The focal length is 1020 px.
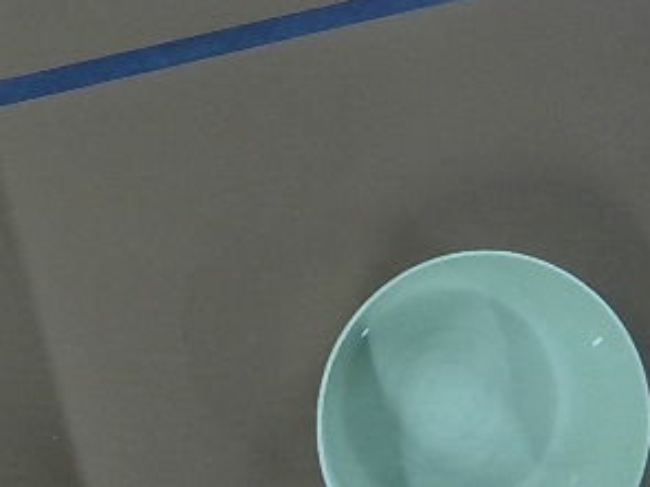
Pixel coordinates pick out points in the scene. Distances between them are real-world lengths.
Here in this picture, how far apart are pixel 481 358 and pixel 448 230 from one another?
0.169ft

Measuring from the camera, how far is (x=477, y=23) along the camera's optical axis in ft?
1.344

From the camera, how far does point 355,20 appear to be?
0.402m

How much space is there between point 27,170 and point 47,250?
1.22 inches

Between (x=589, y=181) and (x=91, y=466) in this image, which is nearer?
(x=91, y=466)

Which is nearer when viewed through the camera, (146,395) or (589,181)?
(146,395)

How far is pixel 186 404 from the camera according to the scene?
15.44 inches

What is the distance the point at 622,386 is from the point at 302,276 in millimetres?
123

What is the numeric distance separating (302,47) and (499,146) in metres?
0.087

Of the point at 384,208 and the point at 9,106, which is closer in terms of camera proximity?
the point at 9,106

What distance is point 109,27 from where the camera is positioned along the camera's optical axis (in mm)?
386

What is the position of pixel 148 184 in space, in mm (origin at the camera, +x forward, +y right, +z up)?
(389, -68, 23)

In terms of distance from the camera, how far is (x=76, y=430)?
38.5cm

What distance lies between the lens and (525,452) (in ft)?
1.354

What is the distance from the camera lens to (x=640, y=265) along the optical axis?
16.62 inches

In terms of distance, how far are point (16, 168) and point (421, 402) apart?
7.09 inches

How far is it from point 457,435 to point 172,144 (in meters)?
0.158

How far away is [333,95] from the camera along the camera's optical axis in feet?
1.314

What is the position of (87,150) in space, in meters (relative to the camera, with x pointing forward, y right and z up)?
(0.385, -0.091, 0.035)

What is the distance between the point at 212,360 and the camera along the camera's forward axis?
1.292 feet

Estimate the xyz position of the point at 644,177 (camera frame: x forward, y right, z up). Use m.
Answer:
(0.422, 0.128, 0.027)
